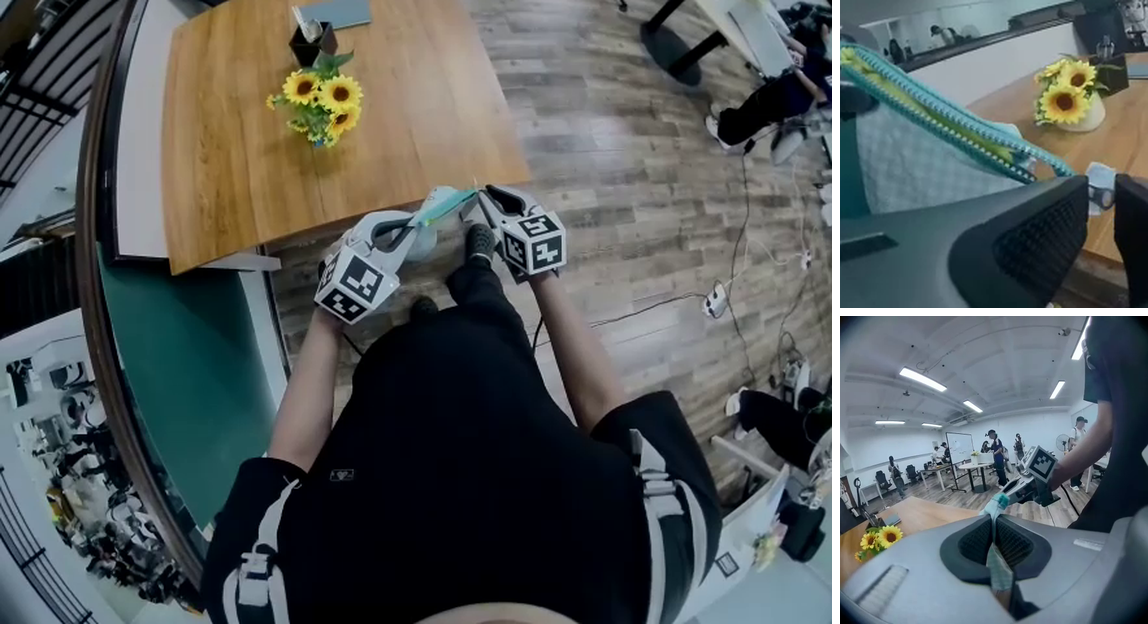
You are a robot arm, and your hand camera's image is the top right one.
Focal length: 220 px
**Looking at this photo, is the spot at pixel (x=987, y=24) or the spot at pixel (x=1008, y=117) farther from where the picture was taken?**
spot at pixel (x=987, y=24)

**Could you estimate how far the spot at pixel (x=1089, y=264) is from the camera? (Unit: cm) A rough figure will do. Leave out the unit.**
29

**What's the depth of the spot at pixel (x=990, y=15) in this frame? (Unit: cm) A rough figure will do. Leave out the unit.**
460

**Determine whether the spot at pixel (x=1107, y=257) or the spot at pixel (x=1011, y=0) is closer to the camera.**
spot at pixel (x=1107, y=257)

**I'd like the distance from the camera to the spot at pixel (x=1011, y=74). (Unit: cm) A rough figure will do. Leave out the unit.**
109

